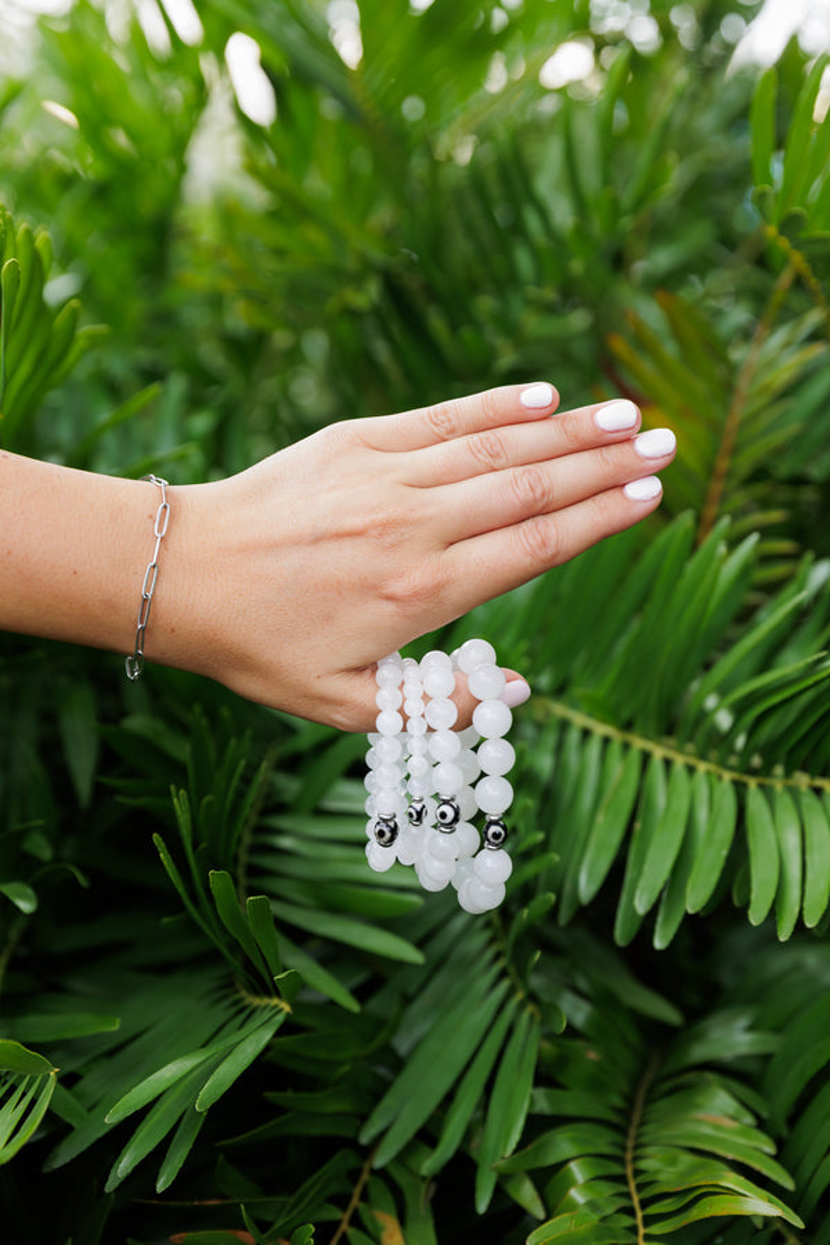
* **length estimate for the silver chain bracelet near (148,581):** 2.4 inches
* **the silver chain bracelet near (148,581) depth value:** 13.7 inches
